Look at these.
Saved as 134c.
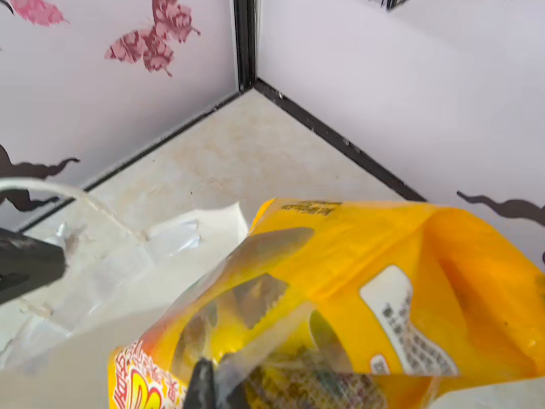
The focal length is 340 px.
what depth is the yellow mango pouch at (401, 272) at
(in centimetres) Around 12.4 cm.
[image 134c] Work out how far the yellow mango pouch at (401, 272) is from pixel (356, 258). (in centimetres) Around 1.7 cm.
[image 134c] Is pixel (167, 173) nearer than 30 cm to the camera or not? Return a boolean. False
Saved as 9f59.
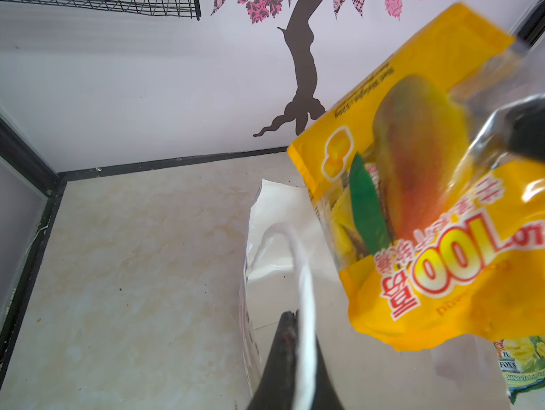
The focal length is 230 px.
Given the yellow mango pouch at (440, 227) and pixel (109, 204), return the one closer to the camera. The yellow mango pouch at (440, 227).
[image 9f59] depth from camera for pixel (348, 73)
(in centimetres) Around 54.3 cm.
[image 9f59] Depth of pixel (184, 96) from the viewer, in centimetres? Around 48.5 cm.
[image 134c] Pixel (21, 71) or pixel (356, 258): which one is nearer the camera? Pixel (356, 258).
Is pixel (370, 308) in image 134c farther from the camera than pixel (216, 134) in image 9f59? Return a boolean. False
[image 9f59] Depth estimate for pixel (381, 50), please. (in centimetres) Around 52.0 cm.
